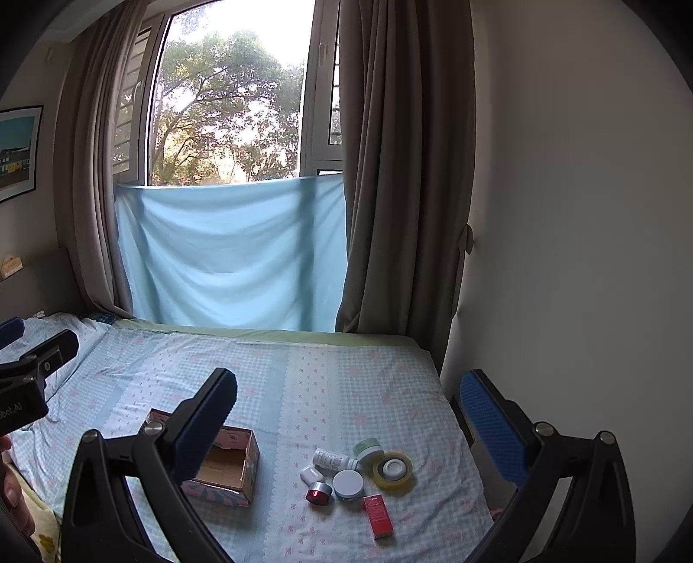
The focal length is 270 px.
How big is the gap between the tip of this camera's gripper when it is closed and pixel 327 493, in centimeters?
52.9

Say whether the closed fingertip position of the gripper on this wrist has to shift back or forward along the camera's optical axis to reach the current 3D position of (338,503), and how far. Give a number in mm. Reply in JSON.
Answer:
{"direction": "forward", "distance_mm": 346}

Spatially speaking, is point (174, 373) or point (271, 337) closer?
point (174, 373)

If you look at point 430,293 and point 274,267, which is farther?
point 274,267

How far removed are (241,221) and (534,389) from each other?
1.272m

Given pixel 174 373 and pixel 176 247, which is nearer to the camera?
pixel 174 373

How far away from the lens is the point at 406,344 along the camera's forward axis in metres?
1.058

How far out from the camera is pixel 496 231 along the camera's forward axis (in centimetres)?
77.1

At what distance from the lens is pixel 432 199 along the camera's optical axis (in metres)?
0.897

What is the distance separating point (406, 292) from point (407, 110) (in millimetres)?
705

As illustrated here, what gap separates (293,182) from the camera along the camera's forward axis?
3.463 ft

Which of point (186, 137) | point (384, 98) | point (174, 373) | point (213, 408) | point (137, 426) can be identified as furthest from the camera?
point (186, 137)

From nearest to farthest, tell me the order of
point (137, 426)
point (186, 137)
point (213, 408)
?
point (213, 408) → point (137, 426) → point (186, 137)

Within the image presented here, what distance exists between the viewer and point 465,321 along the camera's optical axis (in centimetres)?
98.0

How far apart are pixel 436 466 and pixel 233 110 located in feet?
5.074

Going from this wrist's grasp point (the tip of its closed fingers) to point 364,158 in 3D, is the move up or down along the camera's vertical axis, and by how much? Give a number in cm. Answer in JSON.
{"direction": "up", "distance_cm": 50.0}

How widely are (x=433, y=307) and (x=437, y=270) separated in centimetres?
16.0

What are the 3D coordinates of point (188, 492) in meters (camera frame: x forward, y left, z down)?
(0.420, 0.382, 0.471)

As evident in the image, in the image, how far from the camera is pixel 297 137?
101.1 cm

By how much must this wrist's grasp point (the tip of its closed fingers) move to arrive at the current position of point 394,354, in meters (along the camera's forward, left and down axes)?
(0.850, -0.181, 0.180)

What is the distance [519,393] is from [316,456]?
0.579 metres

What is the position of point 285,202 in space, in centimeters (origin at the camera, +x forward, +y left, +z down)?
(108.8, 26.6, -41.1)

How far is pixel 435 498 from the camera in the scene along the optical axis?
1.536 feet

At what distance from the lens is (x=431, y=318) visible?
1.100 metres

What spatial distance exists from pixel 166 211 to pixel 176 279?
36.9cm

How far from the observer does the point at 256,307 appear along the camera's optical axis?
4.205ft

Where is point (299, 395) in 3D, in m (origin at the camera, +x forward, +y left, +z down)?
(0.788, 0.149, 0.312)
